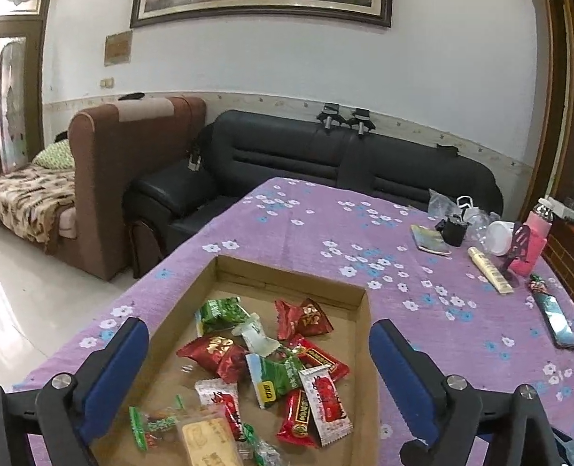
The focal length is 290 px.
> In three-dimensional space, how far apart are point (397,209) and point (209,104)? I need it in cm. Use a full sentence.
The distance of point (397,209) from point (209,104) is about 159.3 cm.
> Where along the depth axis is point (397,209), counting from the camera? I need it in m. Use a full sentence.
Point (397,209) appears at a camera distance of 0.734 m.
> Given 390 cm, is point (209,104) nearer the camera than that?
yep
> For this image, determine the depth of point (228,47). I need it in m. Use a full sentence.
The distance from the camera to point (228,47) is 1.621 m.
